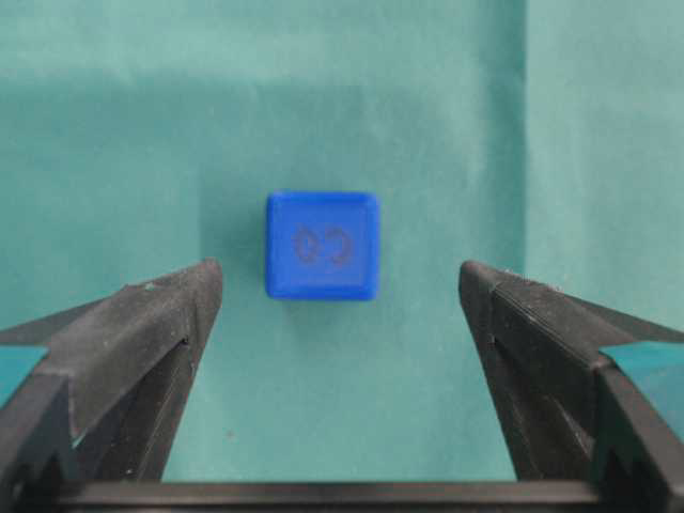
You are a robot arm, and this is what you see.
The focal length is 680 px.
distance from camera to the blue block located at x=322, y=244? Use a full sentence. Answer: The distance between the lens and the blue block located at x=322, y=244 is 0.240 metres.
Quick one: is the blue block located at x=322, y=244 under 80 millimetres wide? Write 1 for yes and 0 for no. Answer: 1
